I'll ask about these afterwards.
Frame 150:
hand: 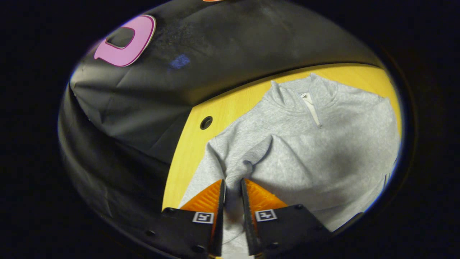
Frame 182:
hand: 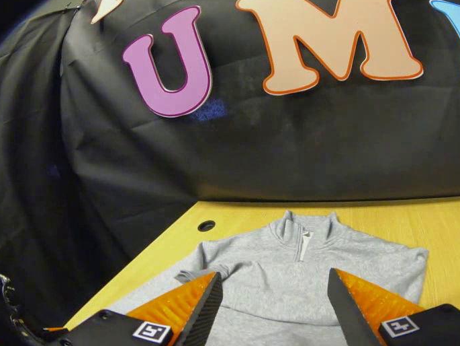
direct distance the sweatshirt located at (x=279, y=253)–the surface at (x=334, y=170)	11 inches.
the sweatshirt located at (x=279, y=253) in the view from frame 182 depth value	17 inches.
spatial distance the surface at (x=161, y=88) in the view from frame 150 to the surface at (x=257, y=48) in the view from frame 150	13 inches.
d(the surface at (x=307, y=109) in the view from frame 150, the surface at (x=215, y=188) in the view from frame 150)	9 inches.
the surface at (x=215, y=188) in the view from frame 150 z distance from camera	5 inches.
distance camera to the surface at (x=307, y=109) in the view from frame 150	7 inches.
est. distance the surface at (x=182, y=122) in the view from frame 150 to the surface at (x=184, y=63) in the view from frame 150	11 inches.
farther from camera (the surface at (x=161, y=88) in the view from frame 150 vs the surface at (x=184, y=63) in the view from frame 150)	The surface at (x=161, y=88) in the view from frame 150.
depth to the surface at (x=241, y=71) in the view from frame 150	12 inches.
